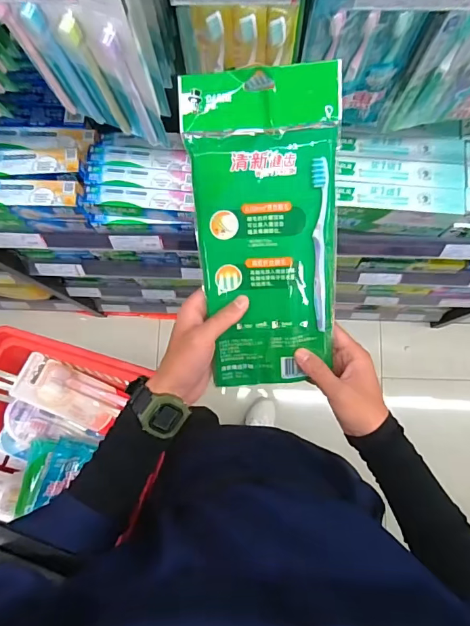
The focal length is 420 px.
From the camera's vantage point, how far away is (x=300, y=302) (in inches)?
16.13

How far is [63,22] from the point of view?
392 millimetres

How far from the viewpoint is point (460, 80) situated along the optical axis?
0.512 meters

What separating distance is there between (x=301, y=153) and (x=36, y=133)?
593 mm

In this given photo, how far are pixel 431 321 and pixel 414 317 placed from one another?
0.063 m

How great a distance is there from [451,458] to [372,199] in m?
1.446

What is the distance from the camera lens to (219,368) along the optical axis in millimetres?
433

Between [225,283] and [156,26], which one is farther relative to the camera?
[156,26]

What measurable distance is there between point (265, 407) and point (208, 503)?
3.445ft

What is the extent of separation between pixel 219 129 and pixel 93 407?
0.430m

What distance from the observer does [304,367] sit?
0.420m

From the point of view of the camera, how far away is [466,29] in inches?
17.13

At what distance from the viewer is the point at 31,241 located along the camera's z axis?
0.773m

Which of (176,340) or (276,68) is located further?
(176,340)

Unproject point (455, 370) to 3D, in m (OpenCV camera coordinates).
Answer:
(0.819, 0.213, 1.549)

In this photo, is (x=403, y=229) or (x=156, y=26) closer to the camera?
(x=156, y=26)

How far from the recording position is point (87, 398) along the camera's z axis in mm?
612

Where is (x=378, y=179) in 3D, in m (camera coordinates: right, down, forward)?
(0.229, -0.213, 0.667)

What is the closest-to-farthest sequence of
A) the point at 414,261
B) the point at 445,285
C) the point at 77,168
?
the point at 77,168 → the point at 414,261 → the point at 445,285

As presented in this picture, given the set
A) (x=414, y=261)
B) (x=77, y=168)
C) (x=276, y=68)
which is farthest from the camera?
(x=414, y=261)

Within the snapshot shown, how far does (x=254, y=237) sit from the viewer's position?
15.22 inches

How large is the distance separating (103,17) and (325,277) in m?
0.308

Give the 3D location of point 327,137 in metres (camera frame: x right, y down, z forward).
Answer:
(0.079, -0.150, 0.359)
